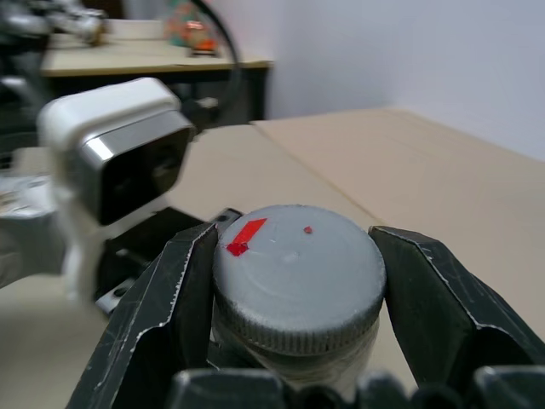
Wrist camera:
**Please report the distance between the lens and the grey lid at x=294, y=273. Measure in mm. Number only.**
88

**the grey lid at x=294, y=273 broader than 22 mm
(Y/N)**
Y.

